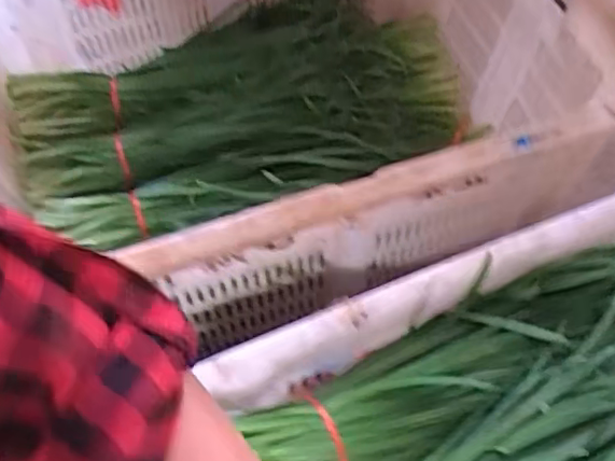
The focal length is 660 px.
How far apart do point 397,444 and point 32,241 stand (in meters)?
0.320

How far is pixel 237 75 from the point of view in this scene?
855mm

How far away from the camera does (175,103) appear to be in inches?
33.79

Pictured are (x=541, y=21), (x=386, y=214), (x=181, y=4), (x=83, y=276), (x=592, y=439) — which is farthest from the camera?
(x=181, y=4)

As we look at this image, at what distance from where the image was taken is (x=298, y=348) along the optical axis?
469 millimetres

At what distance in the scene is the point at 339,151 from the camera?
31.12 inches

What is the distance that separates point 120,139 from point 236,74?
0.550 ft

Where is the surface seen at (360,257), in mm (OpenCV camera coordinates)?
(53, 28, 657)

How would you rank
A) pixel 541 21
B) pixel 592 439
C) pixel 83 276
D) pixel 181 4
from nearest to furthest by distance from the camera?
pixel 83 276, pixel 592 439, pixel 541 21, pixel 181 4

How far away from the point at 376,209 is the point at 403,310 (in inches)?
4.31

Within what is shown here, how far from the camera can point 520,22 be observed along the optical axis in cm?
81.0

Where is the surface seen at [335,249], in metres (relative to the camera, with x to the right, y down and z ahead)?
(0.027, 0.019, 0.632)

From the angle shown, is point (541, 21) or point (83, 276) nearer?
point (83, 276)

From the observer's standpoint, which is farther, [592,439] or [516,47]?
[516,47]

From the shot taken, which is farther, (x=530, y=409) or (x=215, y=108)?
(x=215, y=108)

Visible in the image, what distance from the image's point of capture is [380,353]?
51.2 cm

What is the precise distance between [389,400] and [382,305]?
69 millimetres

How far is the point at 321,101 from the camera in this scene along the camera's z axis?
2.708 ft

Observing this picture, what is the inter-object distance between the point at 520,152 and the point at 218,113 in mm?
398

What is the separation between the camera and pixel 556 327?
0.515 metres

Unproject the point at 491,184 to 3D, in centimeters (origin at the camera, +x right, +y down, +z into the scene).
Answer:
(17.8, -4.3, 63.5)

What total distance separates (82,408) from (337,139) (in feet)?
2.009

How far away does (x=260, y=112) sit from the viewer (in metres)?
0.822
